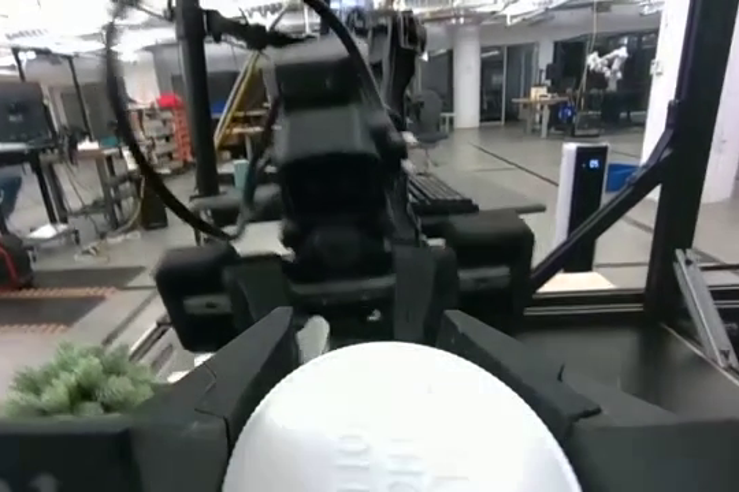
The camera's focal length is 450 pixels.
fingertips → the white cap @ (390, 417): 4.9 cm
